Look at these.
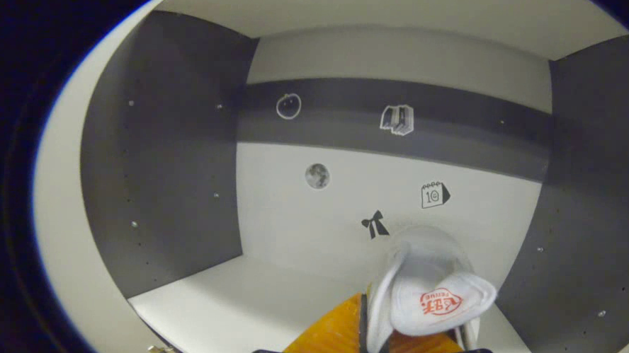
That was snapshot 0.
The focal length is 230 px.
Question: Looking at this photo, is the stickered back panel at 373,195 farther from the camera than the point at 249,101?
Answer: no

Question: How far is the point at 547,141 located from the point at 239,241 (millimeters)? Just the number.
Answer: 561

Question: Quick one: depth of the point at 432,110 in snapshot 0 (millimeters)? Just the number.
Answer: 261

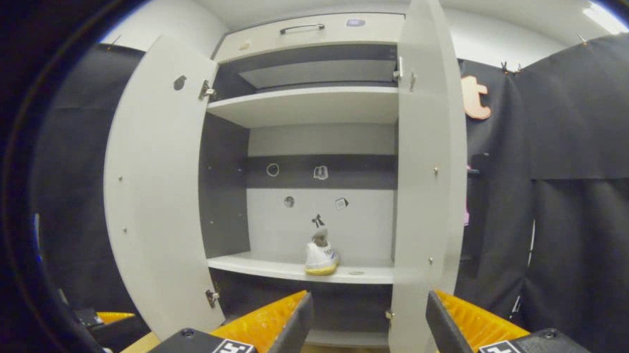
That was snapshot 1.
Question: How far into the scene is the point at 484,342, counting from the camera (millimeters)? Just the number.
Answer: 51

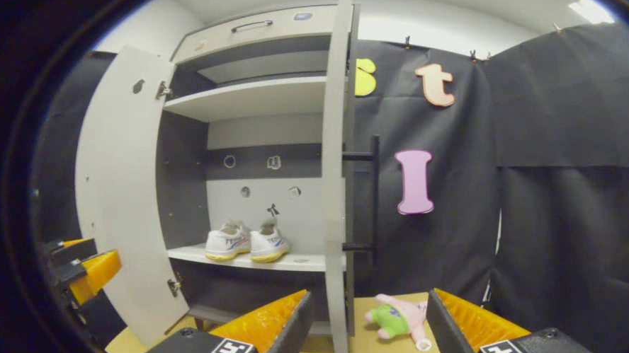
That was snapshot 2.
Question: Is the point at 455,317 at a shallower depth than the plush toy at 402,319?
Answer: yes

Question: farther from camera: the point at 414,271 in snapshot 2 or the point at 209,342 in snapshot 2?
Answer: point at 414,271 in snapshot 2

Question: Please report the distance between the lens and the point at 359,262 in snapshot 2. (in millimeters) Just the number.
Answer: 935

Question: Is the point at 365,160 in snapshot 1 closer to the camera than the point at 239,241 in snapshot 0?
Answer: no

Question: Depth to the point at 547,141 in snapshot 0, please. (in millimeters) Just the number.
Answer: 187

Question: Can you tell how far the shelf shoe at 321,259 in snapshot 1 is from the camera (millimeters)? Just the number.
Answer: 447

